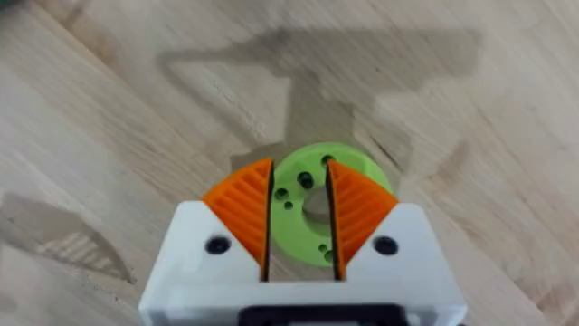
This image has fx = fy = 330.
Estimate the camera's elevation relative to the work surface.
22.6 cm
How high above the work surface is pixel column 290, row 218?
2.1 cm
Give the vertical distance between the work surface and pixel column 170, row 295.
15.4 cm
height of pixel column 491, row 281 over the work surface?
0.0 cm
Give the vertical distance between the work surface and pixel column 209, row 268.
14.6 cm
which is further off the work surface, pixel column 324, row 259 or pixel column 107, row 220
pixel column 324, row 259
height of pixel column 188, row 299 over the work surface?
15.6 cm
